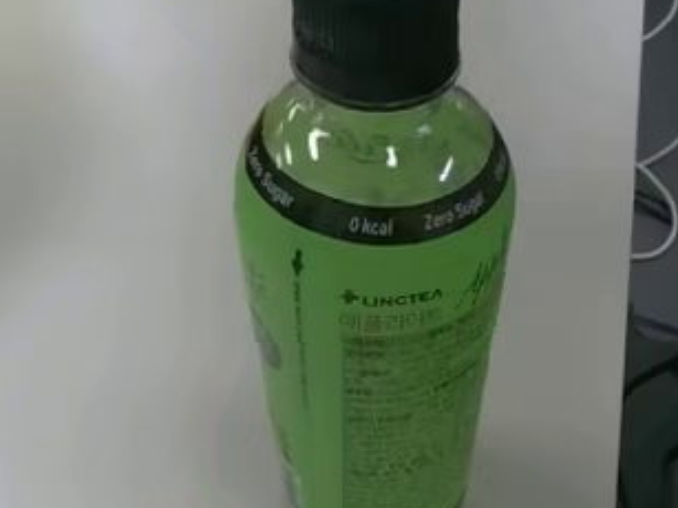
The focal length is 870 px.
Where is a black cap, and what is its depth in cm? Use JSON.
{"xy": [374, 12], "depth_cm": 14.6}
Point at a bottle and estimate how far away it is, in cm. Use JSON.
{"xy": [374, 226], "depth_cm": 17.0}
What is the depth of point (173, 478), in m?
0.316
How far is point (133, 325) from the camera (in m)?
0.356
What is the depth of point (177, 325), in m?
0.358
